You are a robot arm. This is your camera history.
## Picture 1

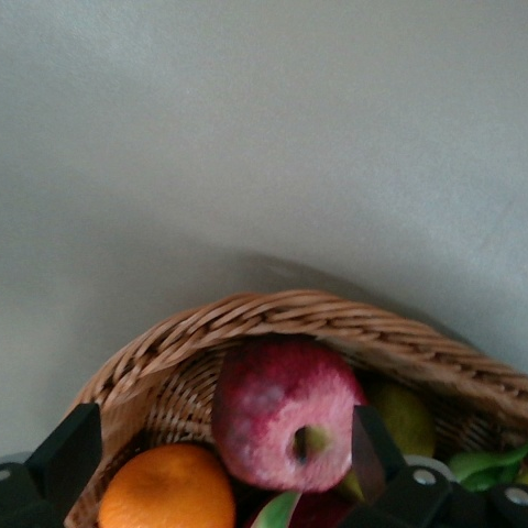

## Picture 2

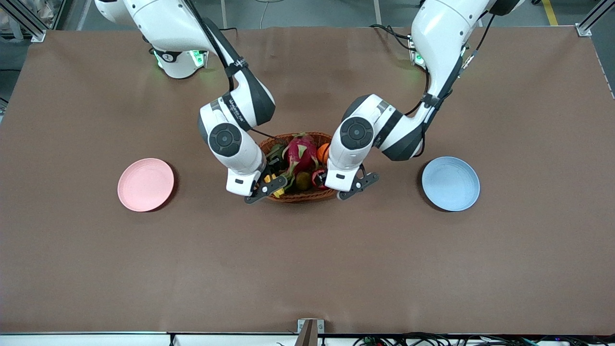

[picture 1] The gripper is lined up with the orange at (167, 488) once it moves 34 mm to the left and 56 mm down.
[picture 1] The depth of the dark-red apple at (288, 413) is 179 mm.
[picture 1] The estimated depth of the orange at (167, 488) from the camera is 219 mm.
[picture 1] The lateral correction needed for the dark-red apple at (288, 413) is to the right.
